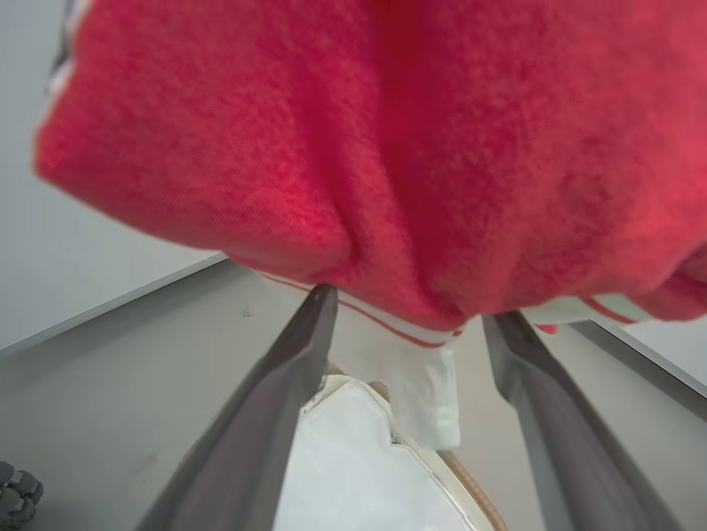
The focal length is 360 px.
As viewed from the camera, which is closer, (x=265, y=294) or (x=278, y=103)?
(x=278, y=103)

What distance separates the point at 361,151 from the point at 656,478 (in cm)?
67.1

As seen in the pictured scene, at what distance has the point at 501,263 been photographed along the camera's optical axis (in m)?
0.074

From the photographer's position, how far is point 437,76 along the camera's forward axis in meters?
0.059

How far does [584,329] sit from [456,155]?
71.7cm

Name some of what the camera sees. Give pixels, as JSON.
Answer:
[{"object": "hem", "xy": [432, 325]}]

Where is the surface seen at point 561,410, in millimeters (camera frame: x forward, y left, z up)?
(63, -39, -27)

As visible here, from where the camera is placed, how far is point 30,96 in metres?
0.382

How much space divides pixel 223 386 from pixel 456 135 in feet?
1.904

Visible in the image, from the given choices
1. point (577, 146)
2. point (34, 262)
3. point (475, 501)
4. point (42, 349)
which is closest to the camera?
point (577, 146)

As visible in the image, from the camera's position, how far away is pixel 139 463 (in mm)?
481

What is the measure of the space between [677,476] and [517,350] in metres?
0.651

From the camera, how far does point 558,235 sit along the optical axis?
0.069m

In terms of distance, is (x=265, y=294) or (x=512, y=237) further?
(x=265, y=294)

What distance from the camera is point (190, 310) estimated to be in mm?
664

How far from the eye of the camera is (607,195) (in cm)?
6.1

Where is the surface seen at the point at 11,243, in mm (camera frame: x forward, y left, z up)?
(444, 392, 26)

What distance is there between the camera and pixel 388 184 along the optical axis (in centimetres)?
7.5
